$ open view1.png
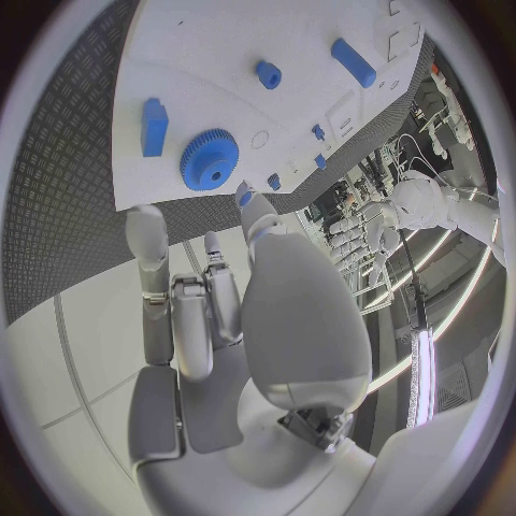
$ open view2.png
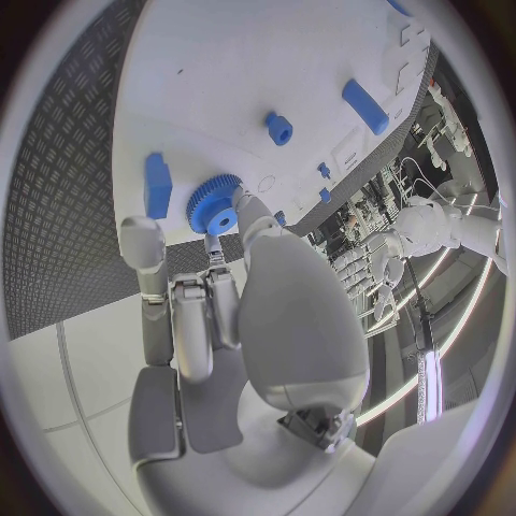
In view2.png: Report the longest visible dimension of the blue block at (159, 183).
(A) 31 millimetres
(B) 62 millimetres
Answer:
(A) 31 millimetres
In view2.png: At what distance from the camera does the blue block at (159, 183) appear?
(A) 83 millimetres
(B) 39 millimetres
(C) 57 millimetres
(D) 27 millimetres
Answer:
(C) 57 millimetres
